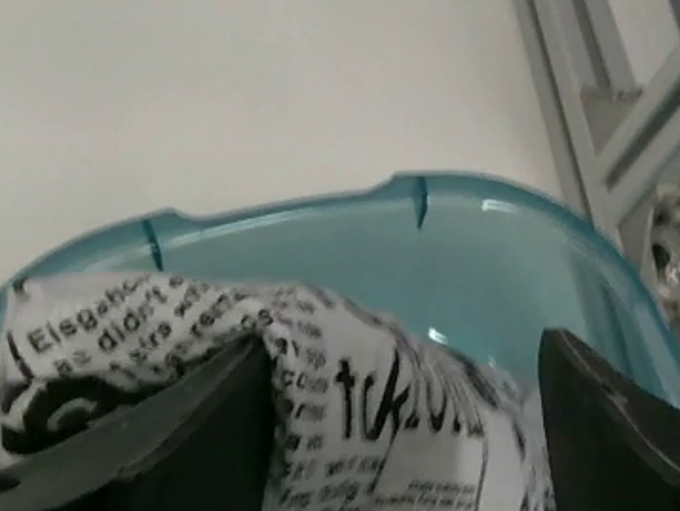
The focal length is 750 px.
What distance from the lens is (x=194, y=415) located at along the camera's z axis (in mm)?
104

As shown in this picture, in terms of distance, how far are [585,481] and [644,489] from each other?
0.099 feet

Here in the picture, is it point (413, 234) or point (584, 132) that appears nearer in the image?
point (413, 234)

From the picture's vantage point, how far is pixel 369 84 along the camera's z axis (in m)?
0.410

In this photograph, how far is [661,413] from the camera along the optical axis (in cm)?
9.8

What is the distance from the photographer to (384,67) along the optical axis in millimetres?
416

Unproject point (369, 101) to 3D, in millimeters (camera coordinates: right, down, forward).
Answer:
(17, -83, 404)

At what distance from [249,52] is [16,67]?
4.52 inches

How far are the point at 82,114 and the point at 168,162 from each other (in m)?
0.049

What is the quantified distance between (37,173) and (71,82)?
0.179 feet

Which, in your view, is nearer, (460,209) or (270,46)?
(460,209)

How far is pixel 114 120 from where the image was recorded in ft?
1.243

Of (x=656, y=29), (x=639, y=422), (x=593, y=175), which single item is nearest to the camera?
(x=639, y=422)

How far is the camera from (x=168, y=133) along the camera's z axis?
37.9cm

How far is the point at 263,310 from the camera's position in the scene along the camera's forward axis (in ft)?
0.464

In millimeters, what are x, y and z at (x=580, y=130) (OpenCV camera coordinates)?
(124, -65, 371)

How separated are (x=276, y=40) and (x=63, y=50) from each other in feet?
0.354

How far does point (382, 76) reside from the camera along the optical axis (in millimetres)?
413

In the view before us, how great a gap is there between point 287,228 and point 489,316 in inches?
3.89

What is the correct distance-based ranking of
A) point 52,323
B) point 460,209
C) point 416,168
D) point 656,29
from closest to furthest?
point 52,323 < point 460,209 < point 416,168 < point 656,29

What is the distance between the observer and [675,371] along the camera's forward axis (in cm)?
26.9

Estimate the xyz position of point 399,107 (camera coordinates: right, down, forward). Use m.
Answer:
(0.033, -0.081, 0.405)

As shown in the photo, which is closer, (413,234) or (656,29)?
(413,234)
